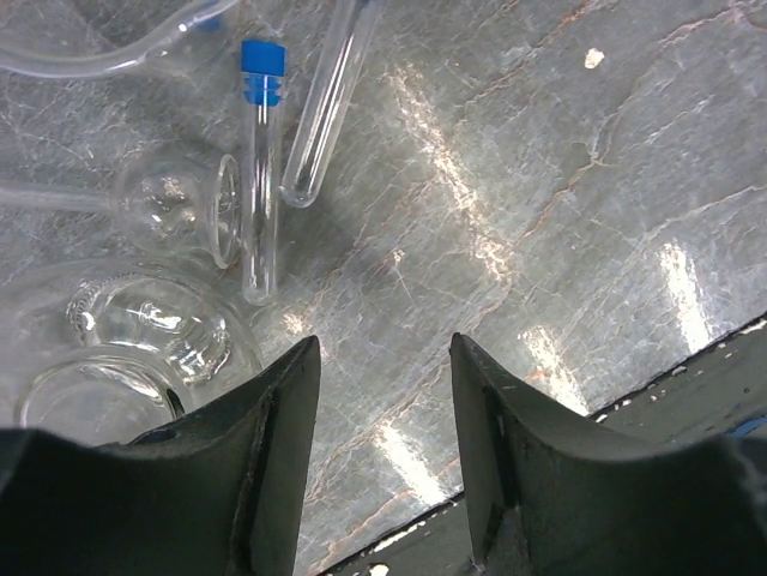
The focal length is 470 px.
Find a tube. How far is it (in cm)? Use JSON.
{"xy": [355, 17], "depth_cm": 14.6}
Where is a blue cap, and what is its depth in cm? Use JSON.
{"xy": [261, 57], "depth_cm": 13.7}
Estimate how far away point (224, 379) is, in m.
0.19
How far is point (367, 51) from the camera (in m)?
0.15
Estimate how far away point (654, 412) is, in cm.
23.4
